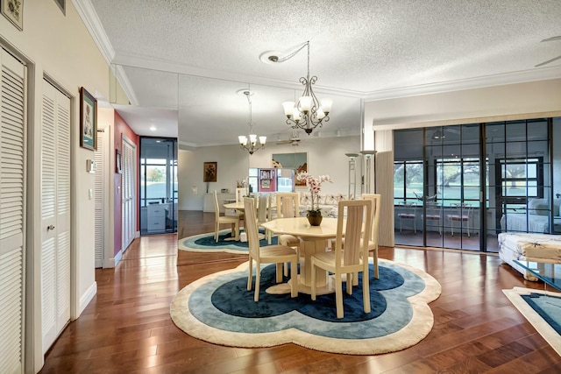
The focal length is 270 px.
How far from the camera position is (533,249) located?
336 centimetres

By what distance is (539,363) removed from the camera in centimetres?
178

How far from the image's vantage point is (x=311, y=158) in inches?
213

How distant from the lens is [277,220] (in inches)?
134

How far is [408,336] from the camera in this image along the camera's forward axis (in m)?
2.07

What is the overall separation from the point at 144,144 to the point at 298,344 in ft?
18.5

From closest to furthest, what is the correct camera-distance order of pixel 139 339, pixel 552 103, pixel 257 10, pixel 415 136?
pixel 139 339 → pixel 257 10 → pixel 552 103 → pixel 415 136

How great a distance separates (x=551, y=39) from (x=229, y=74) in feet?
12.6

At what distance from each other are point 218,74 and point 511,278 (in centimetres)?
484

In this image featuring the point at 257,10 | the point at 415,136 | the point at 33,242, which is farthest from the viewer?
the point at 415,136

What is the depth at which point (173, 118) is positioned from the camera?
4.55 m

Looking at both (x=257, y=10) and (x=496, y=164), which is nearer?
(x=257, y=10)

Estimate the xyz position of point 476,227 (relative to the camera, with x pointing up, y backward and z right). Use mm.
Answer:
(-802, -5336, 3899)

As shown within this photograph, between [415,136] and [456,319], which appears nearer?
[456,319]

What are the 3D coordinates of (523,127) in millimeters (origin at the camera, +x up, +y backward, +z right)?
(1006, -4523, 4103)

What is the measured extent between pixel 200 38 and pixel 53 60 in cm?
158

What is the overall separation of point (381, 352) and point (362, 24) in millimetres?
3051

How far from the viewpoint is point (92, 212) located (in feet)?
9.41

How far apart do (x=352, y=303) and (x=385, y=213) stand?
9.34ft

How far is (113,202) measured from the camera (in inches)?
154

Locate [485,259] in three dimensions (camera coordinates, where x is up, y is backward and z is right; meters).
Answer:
(-1.14, -4.21, 3.21)

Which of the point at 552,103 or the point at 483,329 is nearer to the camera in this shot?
the point at 483,329

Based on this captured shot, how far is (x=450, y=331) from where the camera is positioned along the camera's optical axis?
2162mm
